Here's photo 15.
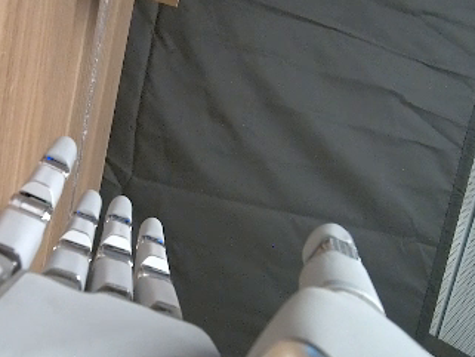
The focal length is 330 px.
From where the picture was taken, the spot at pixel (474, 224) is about 175 cm away.
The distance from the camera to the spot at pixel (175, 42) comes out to 70 cm.
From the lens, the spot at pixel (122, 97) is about 67 cm away.
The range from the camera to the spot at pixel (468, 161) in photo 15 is 95 cm.
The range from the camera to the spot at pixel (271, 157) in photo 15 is 78 cm.
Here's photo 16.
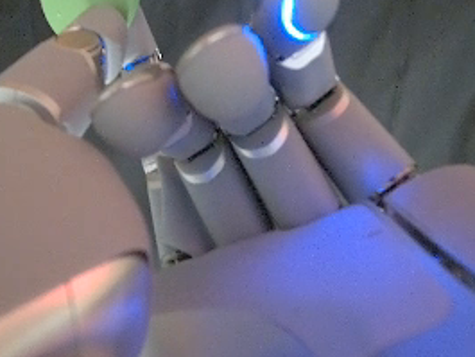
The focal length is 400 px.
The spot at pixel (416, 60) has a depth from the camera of 52 cm.
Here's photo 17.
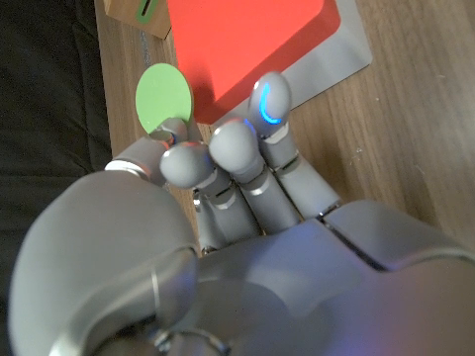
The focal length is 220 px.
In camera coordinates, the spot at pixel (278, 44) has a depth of 12 cm.
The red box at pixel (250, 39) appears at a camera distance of 14 cm.
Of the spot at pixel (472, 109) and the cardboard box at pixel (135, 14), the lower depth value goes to the spot at pixel (472, 109).
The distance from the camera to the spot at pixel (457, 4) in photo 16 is 50 cm.
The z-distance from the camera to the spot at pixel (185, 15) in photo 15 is 71 cm.
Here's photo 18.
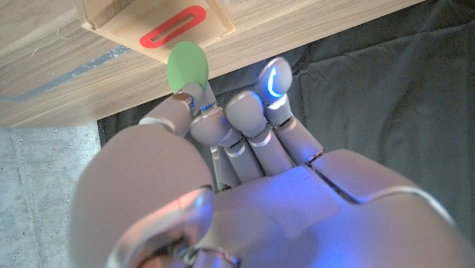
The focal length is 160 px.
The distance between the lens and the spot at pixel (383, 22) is 43 cm.
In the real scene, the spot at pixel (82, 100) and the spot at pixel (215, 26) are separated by 48 cm, point to point.
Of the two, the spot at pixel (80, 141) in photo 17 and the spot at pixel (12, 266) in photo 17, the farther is the spot at pixel (80, 141) in photo 17.
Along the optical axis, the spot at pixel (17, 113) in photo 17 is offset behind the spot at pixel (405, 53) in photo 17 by 31 cm.
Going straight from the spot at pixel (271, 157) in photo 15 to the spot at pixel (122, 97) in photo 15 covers 35 cm.
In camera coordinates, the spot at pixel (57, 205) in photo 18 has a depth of 56 cm.
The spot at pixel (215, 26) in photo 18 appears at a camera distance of 16 cm.
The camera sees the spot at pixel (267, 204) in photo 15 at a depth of 78 cm.
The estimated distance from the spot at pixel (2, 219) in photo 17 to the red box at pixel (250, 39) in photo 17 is 59 cm.
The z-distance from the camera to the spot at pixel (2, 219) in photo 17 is 41 cm.
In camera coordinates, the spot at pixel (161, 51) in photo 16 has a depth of 52 cm.
